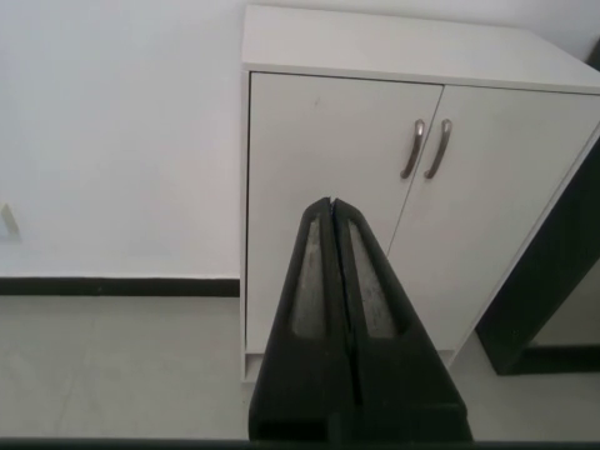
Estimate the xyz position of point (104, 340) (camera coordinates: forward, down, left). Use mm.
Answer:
(1009, 287, 487)

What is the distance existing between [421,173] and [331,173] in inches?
5.22

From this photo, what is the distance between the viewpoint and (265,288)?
71.9cm

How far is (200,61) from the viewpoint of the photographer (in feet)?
2.395

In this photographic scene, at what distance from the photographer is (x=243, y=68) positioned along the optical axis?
0.452 metres

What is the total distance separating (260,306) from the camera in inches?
29.54

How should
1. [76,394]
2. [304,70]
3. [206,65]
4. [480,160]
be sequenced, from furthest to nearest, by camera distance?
1. [76,394]
2. [206,65]
3. [480,160]
4. [304,70]

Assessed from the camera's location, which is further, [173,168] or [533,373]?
[533,373]

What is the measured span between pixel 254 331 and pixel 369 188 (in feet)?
1.267

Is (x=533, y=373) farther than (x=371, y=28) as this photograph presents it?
Yes

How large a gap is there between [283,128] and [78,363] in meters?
0.810

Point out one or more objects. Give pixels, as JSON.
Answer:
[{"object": "cabinet", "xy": [338, 188]}]

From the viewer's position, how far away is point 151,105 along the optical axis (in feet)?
2.545

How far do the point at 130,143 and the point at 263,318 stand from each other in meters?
0.437

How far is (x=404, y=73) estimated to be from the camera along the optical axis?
1.606 ft

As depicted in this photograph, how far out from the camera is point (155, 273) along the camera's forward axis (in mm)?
1069

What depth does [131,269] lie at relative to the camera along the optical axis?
105.5cm

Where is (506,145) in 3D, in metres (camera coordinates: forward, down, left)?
(0.579, -0.112, -0.291)
